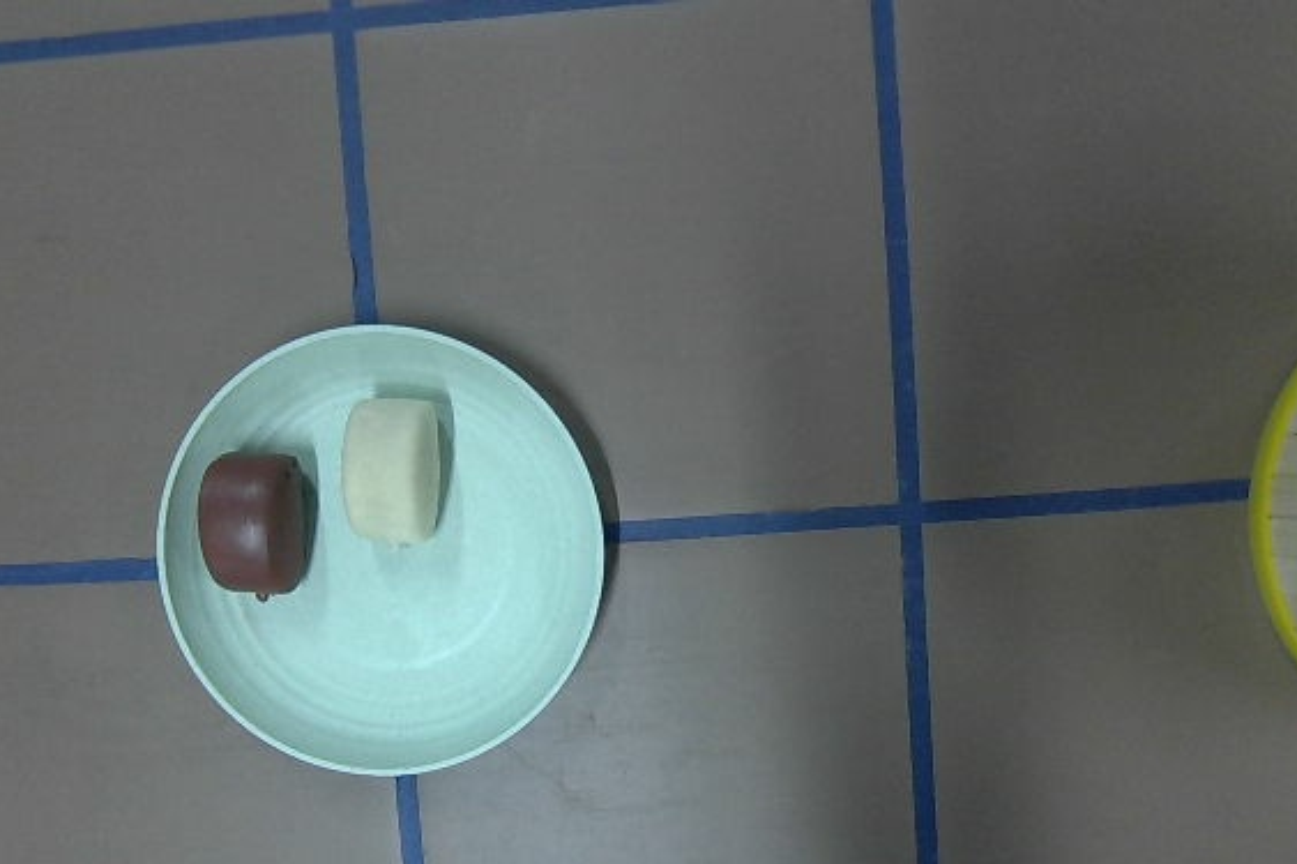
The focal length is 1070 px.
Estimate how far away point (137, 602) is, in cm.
50.5
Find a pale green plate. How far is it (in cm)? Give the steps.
Location: (406, 657)
Opposite edges: (157, 549), (602, 549)
Size in the image = 602 - 157 = 445 px
True size ≈ 20.0 cm
Distance from the camera = focal length · true size / size in the image = 1070 · 20.0 / 445 = 48.1 cm
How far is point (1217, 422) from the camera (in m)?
0.481
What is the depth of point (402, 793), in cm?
50.6
